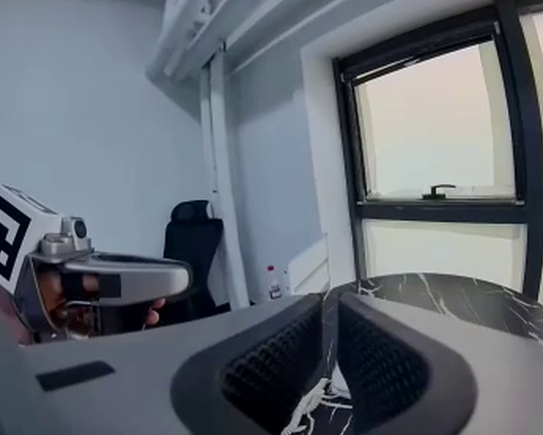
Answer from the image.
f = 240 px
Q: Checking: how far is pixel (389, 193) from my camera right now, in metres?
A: 1.200 m.
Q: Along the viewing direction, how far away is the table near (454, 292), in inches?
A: 24.0 in.
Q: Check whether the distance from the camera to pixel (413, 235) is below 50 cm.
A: No.
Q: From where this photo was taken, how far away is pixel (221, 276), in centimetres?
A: 179.8 cm.
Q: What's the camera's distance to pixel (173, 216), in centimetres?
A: 175.4 cm.
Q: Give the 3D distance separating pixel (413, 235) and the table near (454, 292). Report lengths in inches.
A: 21.8 in.
